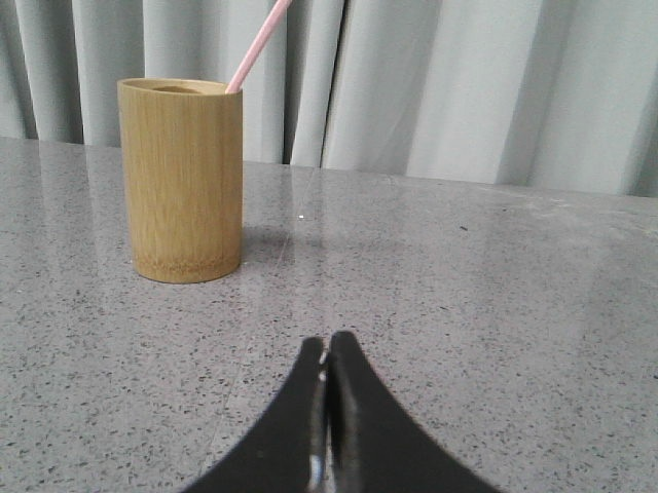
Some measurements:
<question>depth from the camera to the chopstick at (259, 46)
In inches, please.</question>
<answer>About 12.8 inches.</answer>
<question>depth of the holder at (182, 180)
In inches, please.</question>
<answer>About 12.6 inches.</answer>
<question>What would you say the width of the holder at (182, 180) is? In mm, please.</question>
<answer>The holder at (182, 180): about 75 millimeters.</answer>
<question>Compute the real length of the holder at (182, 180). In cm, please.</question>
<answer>It measures roughly 14.8 centimeters.</answer>
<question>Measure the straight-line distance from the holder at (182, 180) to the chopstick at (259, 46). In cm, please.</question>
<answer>About 9.9 centimeters.</answer>
